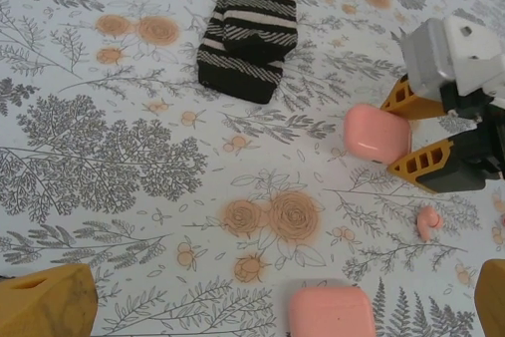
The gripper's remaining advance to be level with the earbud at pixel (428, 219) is 20.5 cm.
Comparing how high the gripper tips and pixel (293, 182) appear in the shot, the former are lower.
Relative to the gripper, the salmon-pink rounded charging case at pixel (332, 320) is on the right.
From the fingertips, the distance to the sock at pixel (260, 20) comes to 35.3 cm.
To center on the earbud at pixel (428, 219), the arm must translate right.
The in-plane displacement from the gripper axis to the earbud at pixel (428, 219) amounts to 12.6 cm right and 13.8 cm down.
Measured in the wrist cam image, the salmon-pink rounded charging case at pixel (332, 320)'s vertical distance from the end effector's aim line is 15.0 cm down.
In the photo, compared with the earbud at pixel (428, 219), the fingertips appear lower.
